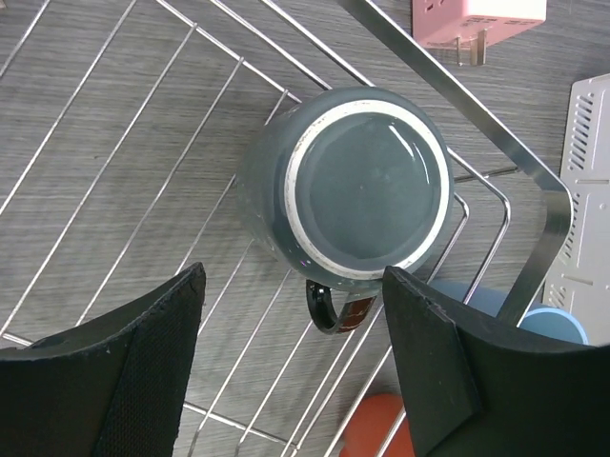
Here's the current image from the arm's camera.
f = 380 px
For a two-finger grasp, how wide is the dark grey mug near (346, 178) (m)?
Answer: roughly 0.083 metres
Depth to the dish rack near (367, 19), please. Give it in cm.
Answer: roughly 14.4 centimetres
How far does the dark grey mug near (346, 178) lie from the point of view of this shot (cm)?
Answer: roughly 14.4 centimetres
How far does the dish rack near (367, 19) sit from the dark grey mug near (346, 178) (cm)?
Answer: roughly 6.3 centimetres
